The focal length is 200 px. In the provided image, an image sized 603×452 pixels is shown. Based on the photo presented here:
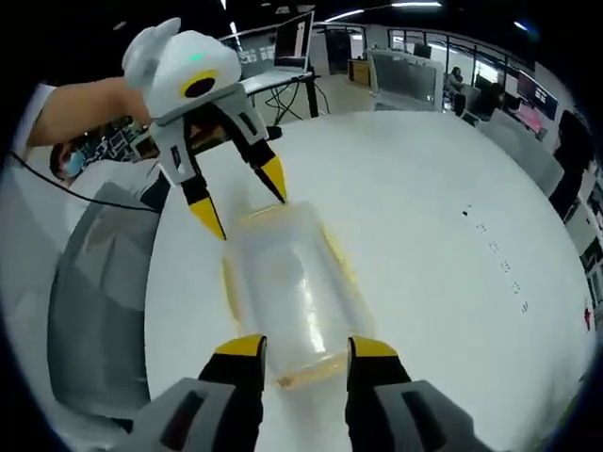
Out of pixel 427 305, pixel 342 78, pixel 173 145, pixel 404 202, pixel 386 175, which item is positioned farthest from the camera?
pixel 342 78

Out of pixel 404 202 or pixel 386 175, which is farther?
pixel 386 175

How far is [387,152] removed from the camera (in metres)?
0.396

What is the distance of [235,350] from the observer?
8.1cm

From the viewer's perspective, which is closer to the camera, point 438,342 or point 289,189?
point 438,342

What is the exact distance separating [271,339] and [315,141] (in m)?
0.441

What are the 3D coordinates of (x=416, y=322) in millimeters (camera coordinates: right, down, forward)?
(136, 98, 194)

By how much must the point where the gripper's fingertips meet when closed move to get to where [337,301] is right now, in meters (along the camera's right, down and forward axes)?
(0.030, 0.018, 0.099)

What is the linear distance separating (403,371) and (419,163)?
43.4cm

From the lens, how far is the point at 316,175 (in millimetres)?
368

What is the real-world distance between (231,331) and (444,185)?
0.452 meters

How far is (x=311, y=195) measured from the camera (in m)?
0.337

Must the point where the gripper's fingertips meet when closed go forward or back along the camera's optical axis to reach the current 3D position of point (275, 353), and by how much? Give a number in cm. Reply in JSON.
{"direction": "forward", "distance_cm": 7.1}

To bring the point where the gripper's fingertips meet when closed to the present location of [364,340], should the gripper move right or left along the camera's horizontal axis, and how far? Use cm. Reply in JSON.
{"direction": "right", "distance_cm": 2.3}

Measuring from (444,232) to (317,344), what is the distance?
0.825 ft

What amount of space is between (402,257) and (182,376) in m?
0.343

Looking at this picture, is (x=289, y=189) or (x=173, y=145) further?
(x=289, y=189)

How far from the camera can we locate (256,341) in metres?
0.096

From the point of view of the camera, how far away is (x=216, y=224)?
0.173 metres

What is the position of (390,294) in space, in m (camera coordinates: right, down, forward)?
(0.108, 0.067, 0.221)

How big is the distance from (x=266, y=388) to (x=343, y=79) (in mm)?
6010

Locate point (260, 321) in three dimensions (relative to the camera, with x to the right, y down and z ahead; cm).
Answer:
(-5.1, 9.9, 22.3)

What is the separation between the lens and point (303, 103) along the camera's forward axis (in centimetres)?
231.1

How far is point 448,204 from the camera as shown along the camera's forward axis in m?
0.288

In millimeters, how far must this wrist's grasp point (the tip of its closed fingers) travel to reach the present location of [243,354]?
63

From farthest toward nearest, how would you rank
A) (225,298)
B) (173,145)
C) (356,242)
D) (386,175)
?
(386,175) → (356,242) → (225,298) → (173,145)

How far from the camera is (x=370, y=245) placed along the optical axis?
265 millimetres
